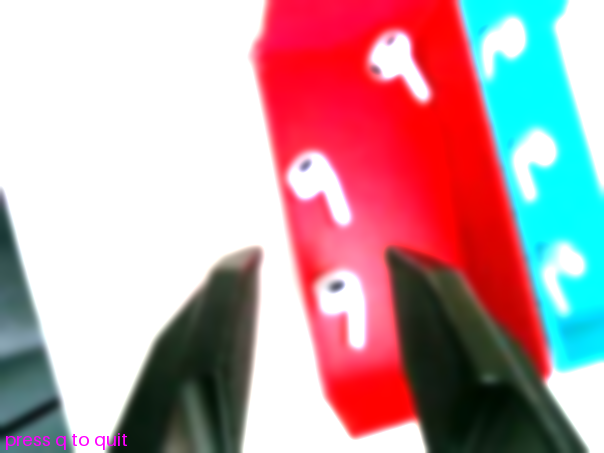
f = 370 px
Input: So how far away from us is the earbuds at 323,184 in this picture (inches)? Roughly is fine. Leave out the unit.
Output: 6
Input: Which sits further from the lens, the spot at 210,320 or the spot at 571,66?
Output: spot at 571,66
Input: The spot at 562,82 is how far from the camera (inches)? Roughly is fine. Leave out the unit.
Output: 8
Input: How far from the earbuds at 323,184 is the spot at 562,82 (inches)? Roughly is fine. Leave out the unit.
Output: 6
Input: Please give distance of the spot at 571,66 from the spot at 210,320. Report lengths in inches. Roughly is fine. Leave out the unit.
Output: 10
